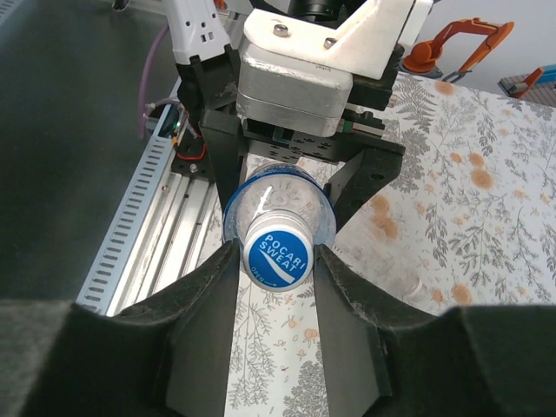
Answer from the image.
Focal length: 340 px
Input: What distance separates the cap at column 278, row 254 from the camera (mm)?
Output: 140 mm
